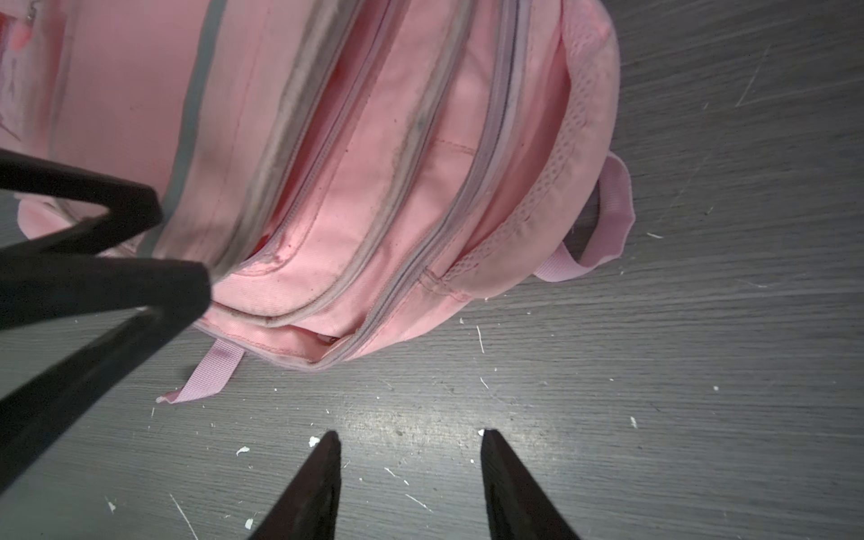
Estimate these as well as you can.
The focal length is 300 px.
Question: To find the pink strap near [559, 268] in the image after spotting the grey reflective strip near [211, 25], should I look right or left?
Answer: right

Question: Would the grey reflective strip near [211, 25] need a longer hook than the pink strap near [559, 268] to pull it in to the camera?
Answer: no

Question: If y counts upward from the bottom of the image, does min(y of the grey reflective strip near [211, 25], y of the pink strap near [559, 268]) equal the y of the grey reflective strip near [211, 25]?
Answer: no

Question: If a gradient fades the image to black at its bottom edge, which of the grey reflective strip near [211, 25] or the pink strap near [559, 268] would be dimmed more?
Answer: the pink strap

Question: Which edge should a side-to-side scan start from, left or right, if the grey reflective strip near [211, 25] is meant to come ahead of the pink strap near [559, 268]?
Answer: left

